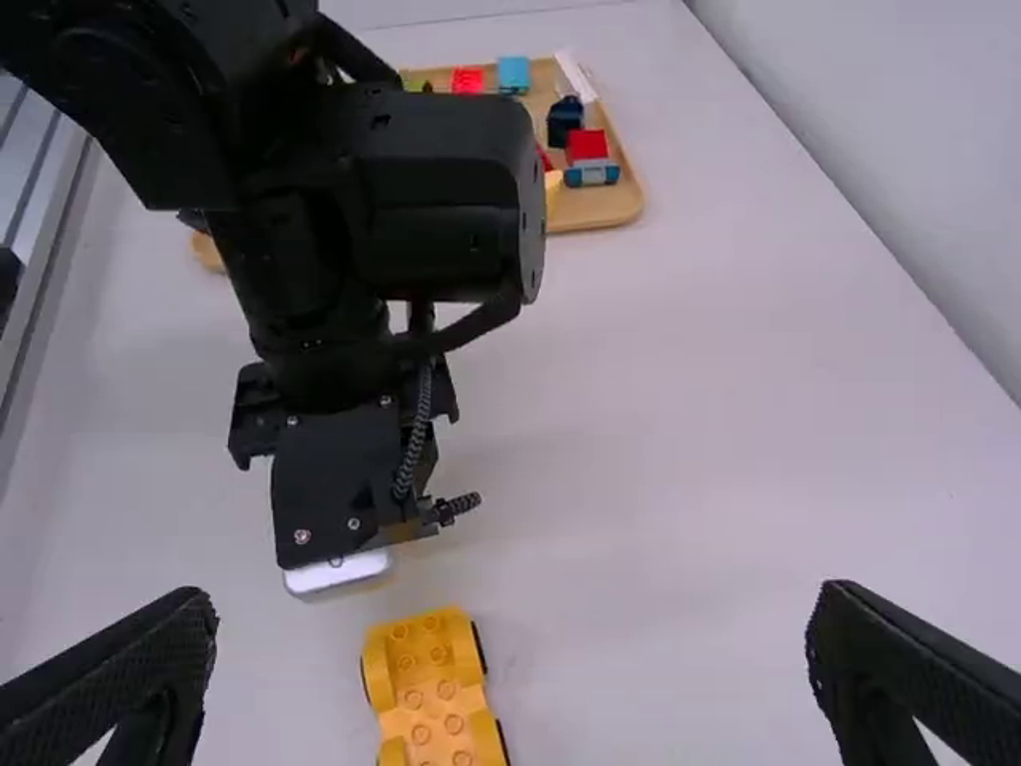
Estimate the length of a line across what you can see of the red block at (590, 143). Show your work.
True size: about 3.6 cm
Edges: (567, 148), (606, 141)
Apparent size = sqrt((606 - 567)^2 + (148 - 141)^2) = 40 px
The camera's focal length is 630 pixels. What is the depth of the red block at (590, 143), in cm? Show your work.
Depth = focal length * true size / apparent size = 630 * 3.6 / 40 = 56.7 cm
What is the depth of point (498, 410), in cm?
42.4
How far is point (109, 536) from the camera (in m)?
0.370
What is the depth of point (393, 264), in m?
0.211
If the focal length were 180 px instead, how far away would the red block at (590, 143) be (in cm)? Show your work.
Depth = focal length * true size / apparent size = 180 * 3.6 / 40 = 16.2 cm
